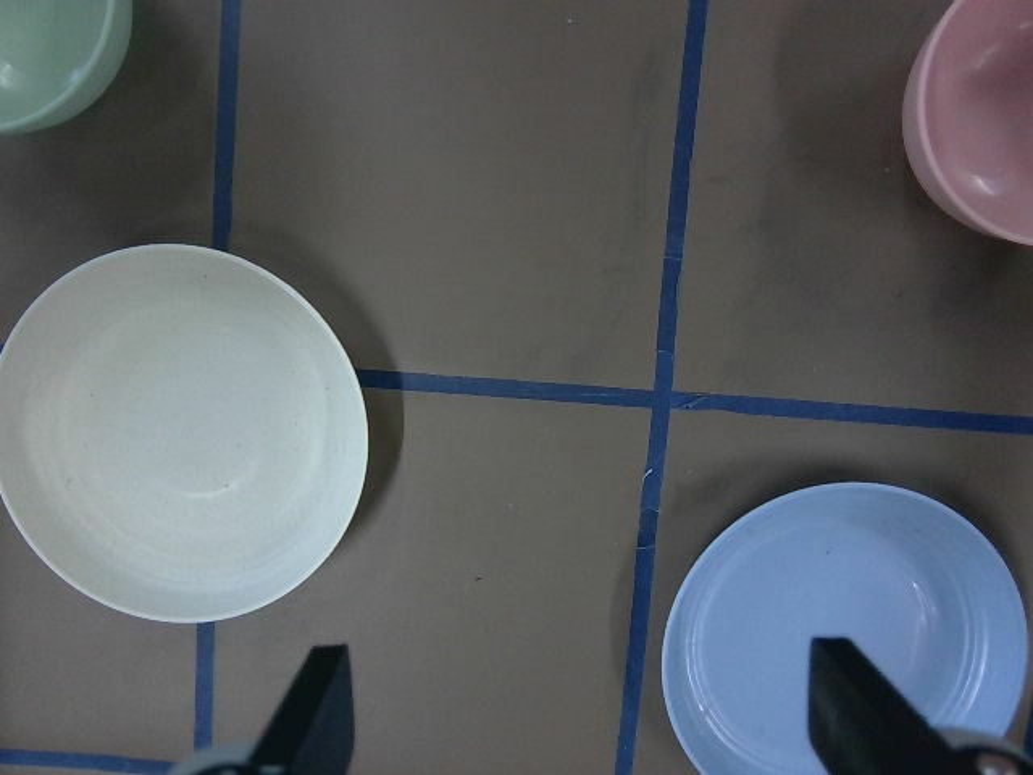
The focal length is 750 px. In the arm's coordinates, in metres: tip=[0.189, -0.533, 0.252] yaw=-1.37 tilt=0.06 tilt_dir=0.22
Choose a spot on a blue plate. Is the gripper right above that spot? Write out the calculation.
Blue plate: pixel (869, 564)
Spot straight below the gripper: (543, 467)
Gap right in the picture ~ 0.184 m
Gap up in the picture ~ -0.059 m
Picture right, in the arm's axes = (cos(yaw), sin(yaw)) = (cos(-1.37), sin(-1.37)) = (0.199, -0.980)
Picture up, in the arm's axes = (-sin(yaw), cos(yaw)) = (0.980, 0.199)
Move = gap right * picture right + gap up * picture up = 0.184 * (0.199, -0.980) + (-0.059) * (0.980, 0.199) = (-0.021, -0.192) m
Target = tip + move = (0.189, -0.533) + (-0.021, -0.192) = (0.168, -0.725) m
Length of the move = sqrt((-0.021)**2 + (-0.192)**2) = 0.193 m
Lined up (within 0.02 m)? 0.193 >= 0.02, so no
